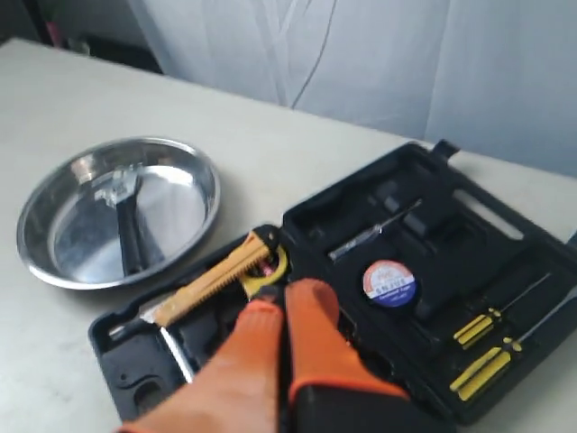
The picture puts the case at (433,262) at a depth of 46.7 cm.
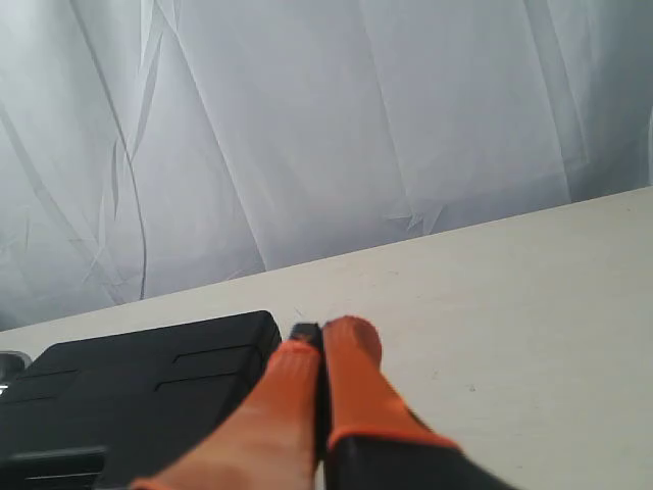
The picture puts the spot at pixel (416,129) at a depth of 70.8 cm.
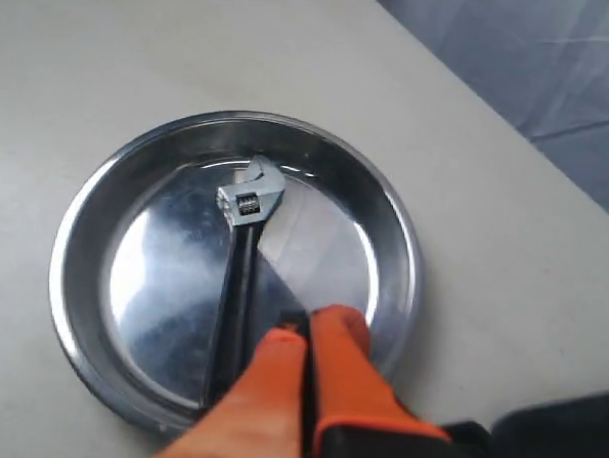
The picture puts the wrench at (242,264) at a depth of 34.7 cm.
